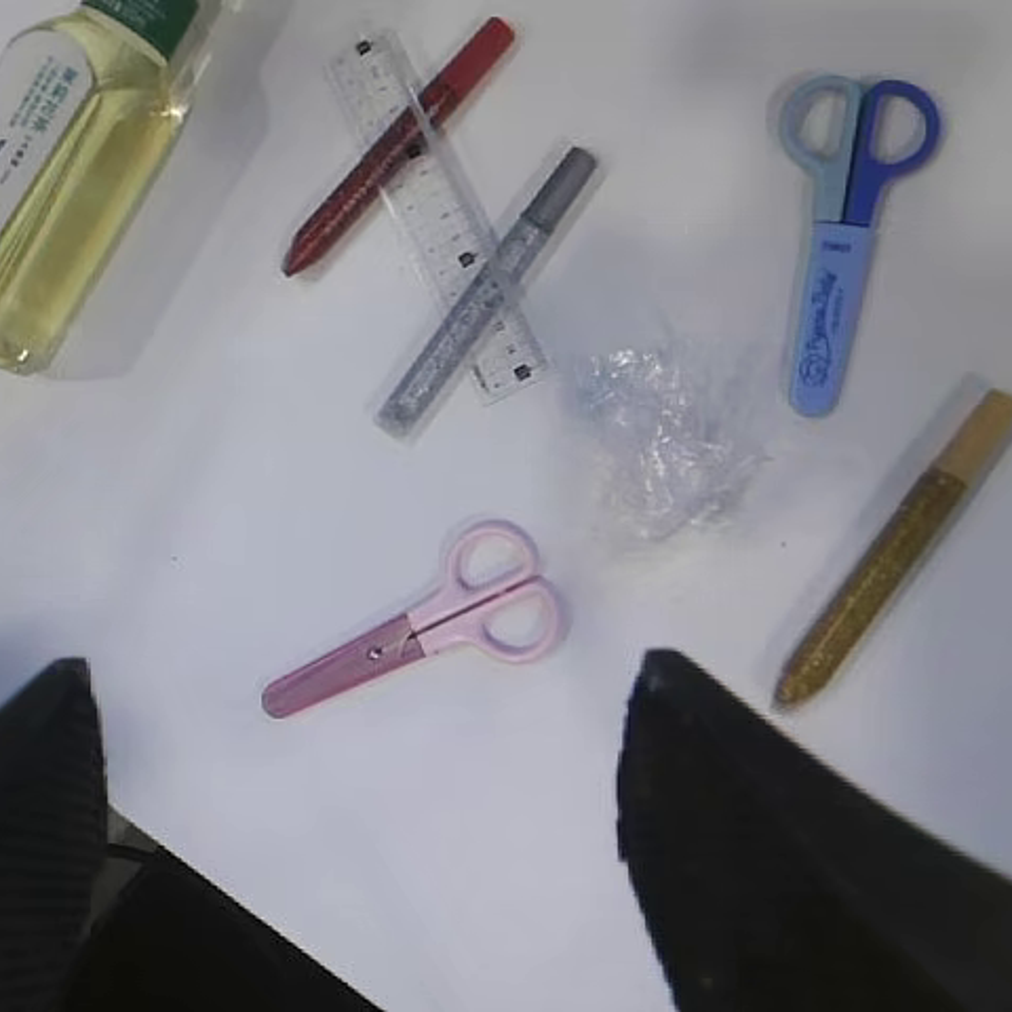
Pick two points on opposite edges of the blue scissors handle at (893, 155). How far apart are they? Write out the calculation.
Physical size ≈ 2.4 cm
Endpoints: (856, 150), (927, 160)
Size in pixels = √((927 - 856)² + (160 - 150)²) = 72 px
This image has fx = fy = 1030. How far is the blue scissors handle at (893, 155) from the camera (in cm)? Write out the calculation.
Distance = focal length × physical size / size in pixels = 1030 × 2.4 / 72 = 34.3 cm
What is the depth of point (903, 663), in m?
0.357
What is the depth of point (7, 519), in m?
0.463
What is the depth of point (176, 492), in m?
0.441
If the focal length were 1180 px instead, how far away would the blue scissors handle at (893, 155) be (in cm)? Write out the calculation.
Distance = focal length × physical size / size in pixels = 1180 × 2.4 / 72 = 39.3 cm
